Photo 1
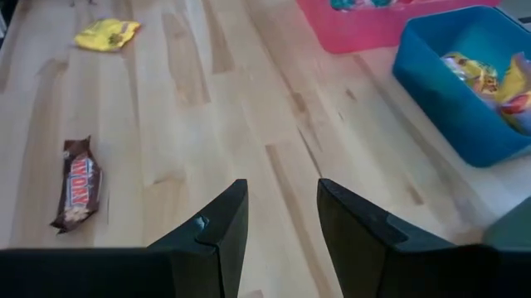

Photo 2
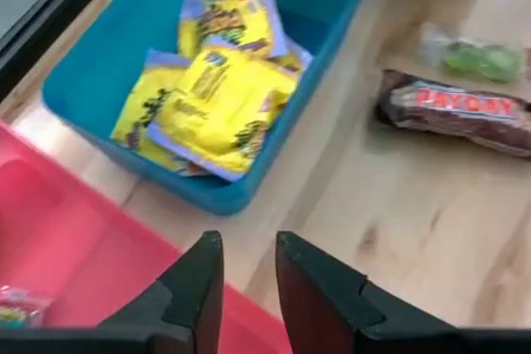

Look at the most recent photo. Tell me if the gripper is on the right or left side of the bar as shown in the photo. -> left
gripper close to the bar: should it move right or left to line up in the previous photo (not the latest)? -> left
